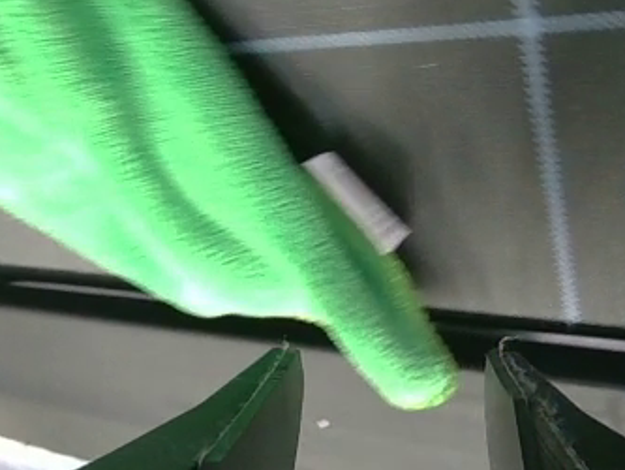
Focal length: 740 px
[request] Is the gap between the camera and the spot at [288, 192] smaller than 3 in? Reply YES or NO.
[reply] NO
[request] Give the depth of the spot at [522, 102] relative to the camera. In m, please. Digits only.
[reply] 0.131
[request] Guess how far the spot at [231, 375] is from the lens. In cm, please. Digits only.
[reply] 24.9
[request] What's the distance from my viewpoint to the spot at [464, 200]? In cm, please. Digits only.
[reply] 15.3
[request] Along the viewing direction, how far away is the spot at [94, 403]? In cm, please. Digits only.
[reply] 32.1
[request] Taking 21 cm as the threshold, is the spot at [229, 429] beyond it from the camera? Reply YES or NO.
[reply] NO
